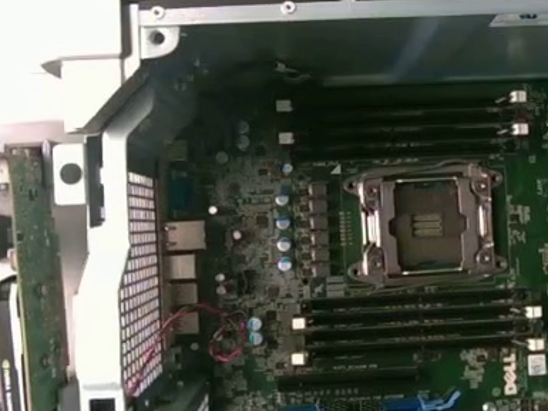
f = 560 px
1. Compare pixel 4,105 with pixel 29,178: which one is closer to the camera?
pixel 29,178
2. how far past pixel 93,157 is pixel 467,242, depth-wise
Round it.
0.11m
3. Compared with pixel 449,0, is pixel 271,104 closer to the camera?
no
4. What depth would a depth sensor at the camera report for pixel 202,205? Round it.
0.36m
